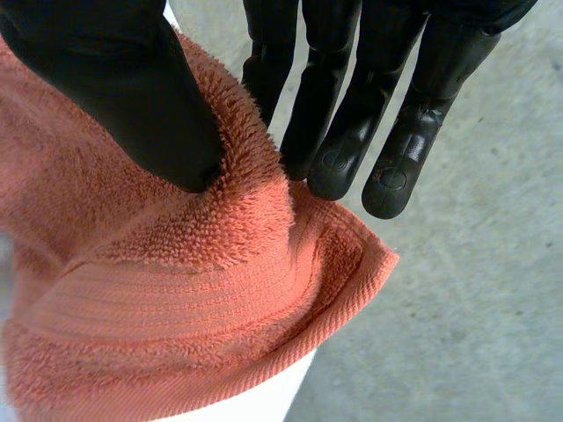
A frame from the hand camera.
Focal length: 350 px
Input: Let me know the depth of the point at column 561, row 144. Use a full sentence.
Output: In camera coordinates, the point at column 561, row 144 has a depth of 54.1 centimeters.
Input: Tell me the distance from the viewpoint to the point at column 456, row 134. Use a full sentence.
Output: The point at column 456, row 134 has a depth from the camera of 59.4 centimeters.
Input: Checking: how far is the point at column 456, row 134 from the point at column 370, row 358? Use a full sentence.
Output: The distance separating the point at column 456, row 134 and the point at column 370, row 358 is roughly 48.1 centimeters.
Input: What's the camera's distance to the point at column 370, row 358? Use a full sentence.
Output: In camera coordinates, the point at column 370, row 358 has a depth of 73.5 centimeters.
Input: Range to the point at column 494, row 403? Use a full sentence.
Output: The point at column 494, row 403 sits 66.0 centimeters from the camera.
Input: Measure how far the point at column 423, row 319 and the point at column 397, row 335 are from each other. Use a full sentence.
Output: distance from the point at column 423, row 319 to the point at column 397, row 335 is roughly 6.4 centimeters
